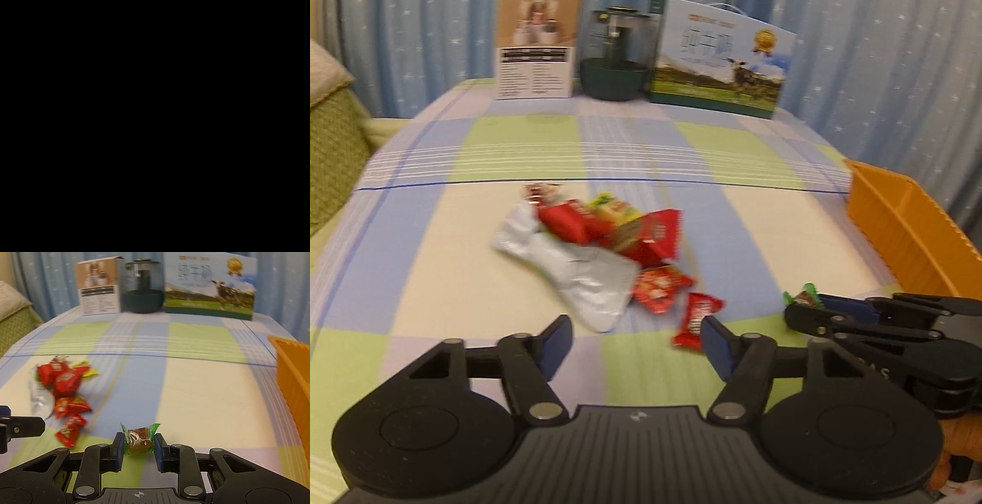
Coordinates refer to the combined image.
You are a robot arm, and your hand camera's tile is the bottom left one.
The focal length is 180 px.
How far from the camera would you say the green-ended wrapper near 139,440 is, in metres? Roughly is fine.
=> Approximately 0.14 metres
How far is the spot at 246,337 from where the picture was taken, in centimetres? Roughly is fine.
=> Approximately 39 centimetres
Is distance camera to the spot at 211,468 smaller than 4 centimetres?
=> No
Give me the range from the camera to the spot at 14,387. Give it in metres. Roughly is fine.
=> Approximately 0.26 metres
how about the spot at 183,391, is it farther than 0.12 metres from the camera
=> Yes
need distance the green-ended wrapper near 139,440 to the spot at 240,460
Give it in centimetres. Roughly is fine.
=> Approximately 8 centimetres
